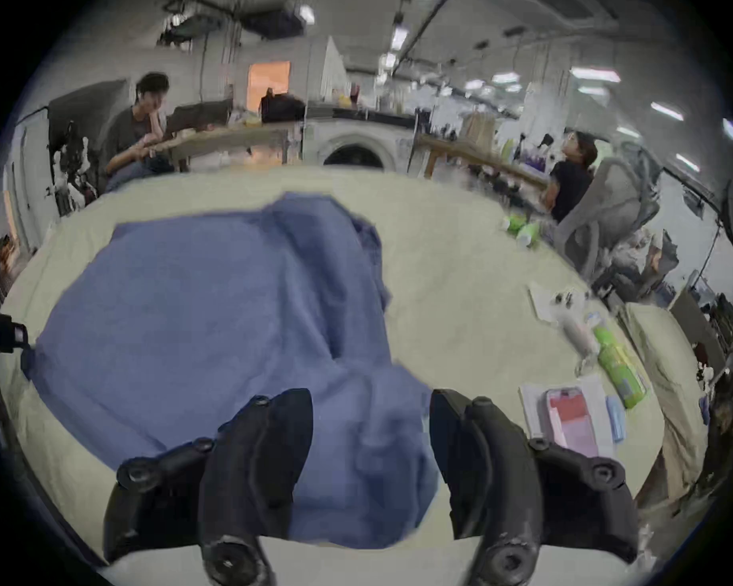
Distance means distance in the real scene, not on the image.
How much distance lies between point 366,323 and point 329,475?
137 mm

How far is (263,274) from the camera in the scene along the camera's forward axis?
0.864 ft

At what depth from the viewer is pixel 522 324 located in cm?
26.7

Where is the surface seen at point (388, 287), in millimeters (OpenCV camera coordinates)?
(27, -7, 282)

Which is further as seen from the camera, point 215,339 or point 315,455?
point 215,339

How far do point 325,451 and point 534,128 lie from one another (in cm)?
680.8

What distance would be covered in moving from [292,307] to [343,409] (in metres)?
0.116

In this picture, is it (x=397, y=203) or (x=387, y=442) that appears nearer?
(x=387, y=442)

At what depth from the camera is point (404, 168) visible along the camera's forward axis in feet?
3.689

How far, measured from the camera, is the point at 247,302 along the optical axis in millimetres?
229

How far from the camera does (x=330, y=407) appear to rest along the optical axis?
15.6cm

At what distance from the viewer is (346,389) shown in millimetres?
169

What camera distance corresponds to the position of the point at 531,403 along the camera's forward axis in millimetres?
177

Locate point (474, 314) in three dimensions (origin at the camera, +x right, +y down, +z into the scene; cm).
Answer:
(13.7, 2.8, 26.7)

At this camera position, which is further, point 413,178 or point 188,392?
point 413,178

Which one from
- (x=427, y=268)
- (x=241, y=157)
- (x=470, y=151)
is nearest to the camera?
(x=427, y=268)

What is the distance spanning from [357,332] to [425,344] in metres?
0.074

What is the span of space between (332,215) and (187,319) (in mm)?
231

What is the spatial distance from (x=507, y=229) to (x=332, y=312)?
1.834ft

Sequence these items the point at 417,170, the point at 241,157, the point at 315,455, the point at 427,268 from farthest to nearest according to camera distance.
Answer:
the point at 241,157 → the point at 417,170 → the point at 427,268 → the point at 315,455

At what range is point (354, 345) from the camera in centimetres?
20.2

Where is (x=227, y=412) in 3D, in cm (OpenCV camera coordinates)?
(-11.3, 9.6, 14.4)

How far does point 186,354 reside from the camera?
16.8cm
